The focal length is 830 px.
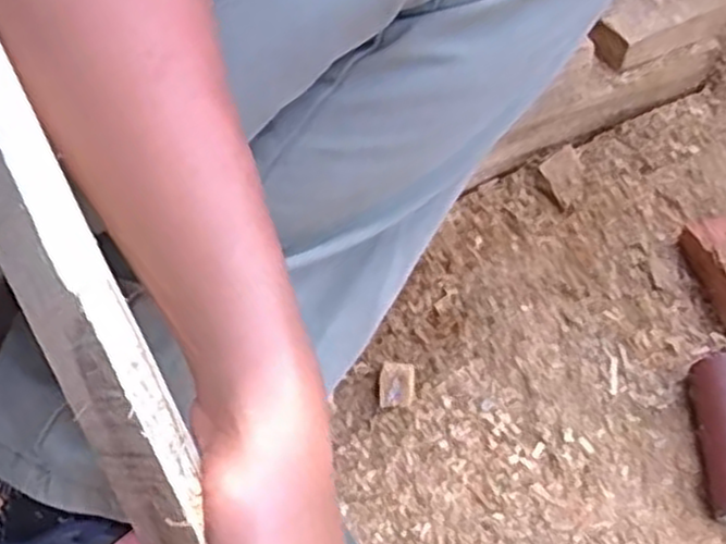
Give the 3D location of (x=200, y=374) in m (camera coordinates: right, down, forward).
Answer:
(-0.058, 0.037, 0.291)

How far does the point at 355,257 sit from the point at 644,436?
277 mm

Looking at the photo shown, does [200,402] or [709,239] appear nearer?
[200,402]

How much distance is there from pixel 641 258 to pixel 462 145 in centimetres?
32.5

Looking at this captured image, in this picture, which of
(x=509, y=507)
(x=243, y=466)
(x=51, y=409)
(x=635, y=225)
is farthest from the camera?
(x=635, y=225)

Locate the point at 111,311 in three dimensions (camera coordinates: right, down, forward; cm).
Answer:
(-8.5, 1.4, 27.8)

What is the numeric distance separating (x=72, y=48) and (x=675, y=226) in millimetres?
523

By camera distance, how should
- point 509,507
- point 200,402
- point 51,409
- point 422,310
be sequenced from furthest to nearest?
point 422,310, point 509,507, point 51,409, point 200,402

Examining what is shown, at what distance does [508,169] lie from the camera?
2.224ft

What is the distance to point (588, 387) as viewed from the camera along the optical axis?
1.910 feet

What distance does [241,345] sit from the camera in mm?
273

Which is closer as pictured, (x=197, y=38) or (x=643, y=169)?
(x=197, y=38)

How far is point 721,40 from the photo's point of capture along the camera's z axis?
0.731 meters

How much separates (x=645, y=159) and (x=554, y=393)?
228 millimetres

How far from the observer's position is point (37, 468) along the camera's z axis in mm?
407

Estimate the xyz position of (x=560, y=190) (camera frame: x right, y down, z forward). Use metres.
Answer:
(0.152, -0.062, 0.661)

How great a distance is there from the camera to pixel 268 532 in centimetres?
26.6

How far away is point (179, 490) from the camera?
0.279 meters

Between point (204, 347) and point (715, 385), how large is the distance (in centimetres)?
42.0

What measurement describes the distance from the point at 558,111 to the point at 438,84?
0.328 m

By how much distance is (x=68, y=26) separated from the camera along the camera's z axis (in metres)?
0.270

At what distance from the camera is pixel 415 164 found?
0.378m

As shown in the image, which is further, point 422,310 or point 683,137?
point 683,137
